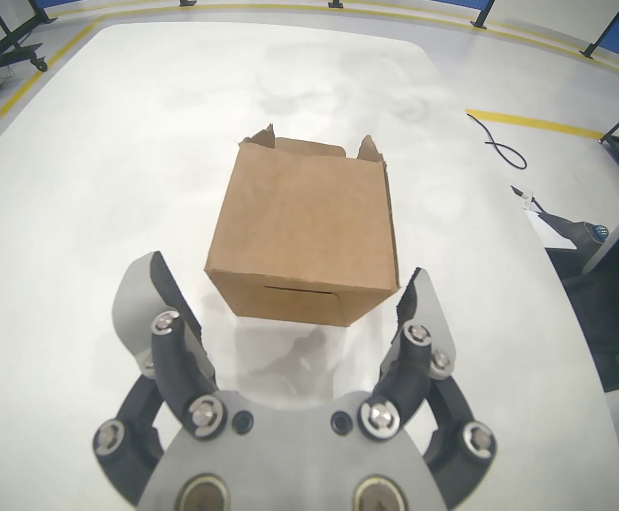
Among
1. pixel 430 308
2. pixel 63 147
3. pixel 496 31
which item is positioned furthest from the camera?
pixel 496 31

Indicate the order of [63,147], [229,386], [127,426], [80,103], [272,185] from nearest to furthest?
[127,426] < [272,185] < [229,386] < [63,147] < [80,103]

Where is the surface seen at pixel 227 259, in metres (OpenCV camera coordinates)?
(-0.029, 0.000, 0.098)

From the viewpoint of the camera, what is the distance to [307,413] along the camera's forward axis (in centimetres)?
5.9

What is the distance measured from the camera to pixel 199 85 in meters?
0.292

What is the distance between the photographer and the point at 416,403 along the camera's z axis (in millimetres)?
65

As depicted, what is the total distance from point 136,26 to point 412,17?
288.5 cm

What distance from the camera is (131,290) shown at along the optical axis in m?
0.082

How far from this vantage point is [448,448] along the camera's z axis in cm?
6.3

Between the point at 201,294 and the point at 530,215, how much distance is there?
2.620 feet

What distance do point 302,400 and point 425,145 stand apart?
299 mm

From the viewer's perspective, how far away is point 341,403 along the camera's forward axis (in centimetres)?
6.1

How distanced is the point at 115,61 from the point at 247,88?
0.220 m

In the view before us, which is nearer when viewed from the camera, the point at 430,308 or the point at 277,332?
the point at 430,308

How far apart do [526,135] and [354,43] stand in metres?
1.588

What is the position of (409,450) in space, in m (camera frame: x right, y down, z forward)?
(0.027, 0.046, 0.053)

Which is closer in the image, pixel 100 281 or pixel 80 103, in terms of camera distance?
pixel 100 281

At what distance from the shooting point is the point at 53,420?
125mm

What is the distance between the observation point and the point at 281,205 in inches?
4.43

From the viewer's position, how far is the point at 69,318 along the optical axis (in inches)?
6.08

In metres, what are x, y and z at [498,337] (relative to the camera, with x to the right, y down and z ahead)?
(0.156, 0.060, 0.169)

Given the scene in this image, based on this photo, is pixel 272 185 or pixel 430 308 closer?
pixel 430 308

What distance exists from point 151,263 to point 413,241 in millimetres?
200
